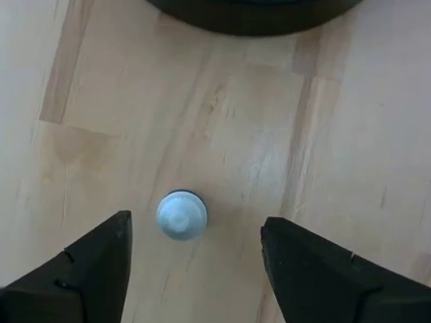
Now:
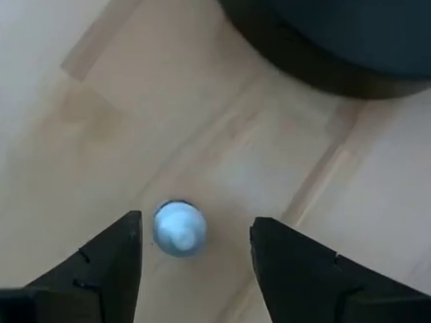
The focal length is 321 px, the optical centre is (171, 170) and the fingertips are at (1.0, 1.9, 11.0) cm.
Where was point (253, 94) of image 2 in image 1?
[214, 66]
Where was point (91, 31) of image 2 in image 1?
[53, 76]
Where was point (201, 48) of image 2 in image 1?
[151, 47]
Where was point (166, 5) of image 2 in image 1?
[106, 24]
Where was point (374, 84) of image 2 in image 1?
[322, 6]
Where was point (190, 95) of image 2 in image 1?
[158, 91]
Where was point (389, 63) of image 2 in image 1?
out of view
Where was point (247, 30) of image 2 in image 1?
[183, 13]
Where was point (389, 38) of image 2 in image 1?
out of view
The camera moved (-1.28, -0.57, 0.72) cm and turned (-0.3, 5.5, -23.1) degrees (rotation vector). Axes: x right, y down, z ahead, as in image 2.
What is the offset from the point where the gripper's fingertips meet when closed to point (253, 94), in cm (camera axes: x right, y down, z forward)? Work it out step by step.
Same point in image 1: (214, 66)
Lens distortion: small
With the camera's turn undone = (214, 66) rotated by (0.3, -5.5, 23.1) degrees = (221, 84)
Parallax in x = 221 - 253 = -32 px
Pixels from centre = 221 - 171 = 50 px
Depth = (focal length * move right - pixels from centre * move ahead) / parallax = (321 * (-1.28) - 50 * 0.72) / (-32) = (-410.88 - 36) / (-32) = -446.88 / (-32) = 14.0 cm
Right of the camera = (x - centre x) * depth / focal length = (253 - 171) * 14.0 / 321 = 3.6 cm
Down from the camera = (y - centre y) * depth / focal length = (94 - 170) * 14.0 / 321 = -3.3 cm
From the fingertips = (right, down, depth) - fingertips = (3.6, -3.3, 14.0) - (1.0, 1.9, 11.0) = (2.6, -5.2, 3.0) cm
If I closed now, would that point be between the fingertips? no
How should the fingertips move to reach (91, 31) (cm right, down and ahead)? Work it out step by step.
Same point in image 1: (53, 76)
Lens distortion: small
With the camera's turn undone = (53, 76) rotated by (0.3, -5.5, 23.1) degrees = (67, 24)
Parallax in x = 67 - 91 = -24 px
Pixels from centre = 67 - 171 = -104 px
Depth = (focal length * move right - pixels from centre * move ahead) / parallax = (321 * (-1.28) - (-104) * 0.72) / (-24) = (-410.88 - (-74.88)) / (-24) = -336 / (-24) = 14.0 cm
Right of the camera = (x - centre x) * depth / focal length = (91 - 171) * 14.0 / 321 = -3.5 cm
Down from the camera = (y - centre y) * depth / focal length = (31 - 170) * 14.0 / 321 = -6.1 cm
From the fingertips = (right, down, depth) - fingertips = (-3.5, -6.1, 14.0) - (1.0, 1.9, 11.0) = (-4.5, -8.0, 3.0) cm
If I closed now, would that point be between the fingertips? no
